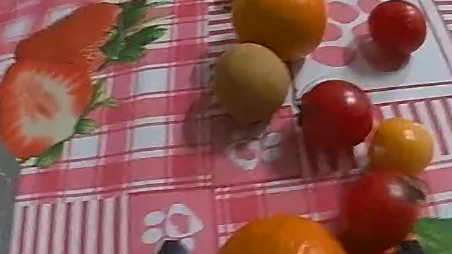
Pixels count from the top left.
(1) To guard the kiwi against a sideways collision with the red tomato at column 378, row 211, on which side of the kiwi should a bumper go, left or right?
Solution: Right
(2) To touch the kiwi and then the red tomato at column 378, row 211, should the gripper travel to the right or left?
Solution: Right
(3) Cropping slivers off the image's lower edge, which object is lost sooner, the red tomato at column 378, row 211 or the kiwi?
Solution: The red tomato
